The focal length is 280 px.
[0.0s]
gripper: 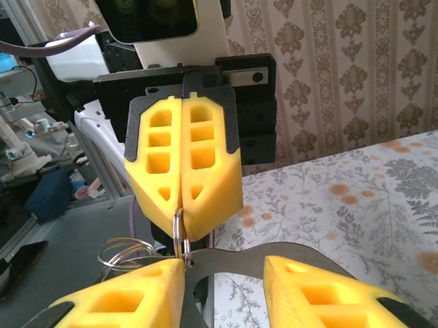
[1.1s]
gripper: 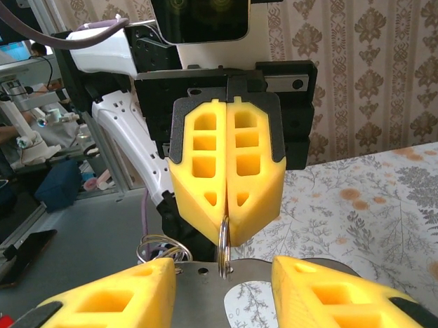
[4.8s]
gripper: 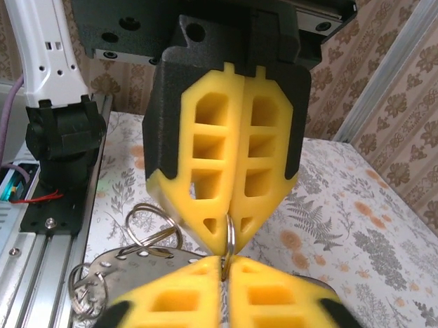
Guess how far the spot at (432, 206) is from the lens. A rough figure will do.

About 656 millimeters

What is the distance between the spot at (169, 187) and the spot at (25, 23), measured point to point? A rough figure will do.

About 332 millimeters

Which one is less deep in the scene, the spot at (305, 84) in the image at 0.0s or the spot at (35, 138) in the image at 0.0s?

The spot at (305, 84) in the image at 0.0s

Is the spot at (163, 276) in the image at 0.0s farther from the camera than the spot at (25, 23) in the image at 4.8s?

No

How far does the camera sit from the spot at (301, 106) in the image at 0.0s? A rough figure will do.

About 711 millimeters

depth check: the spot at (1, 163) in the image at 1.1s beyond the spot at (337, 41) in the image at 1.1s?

Yes

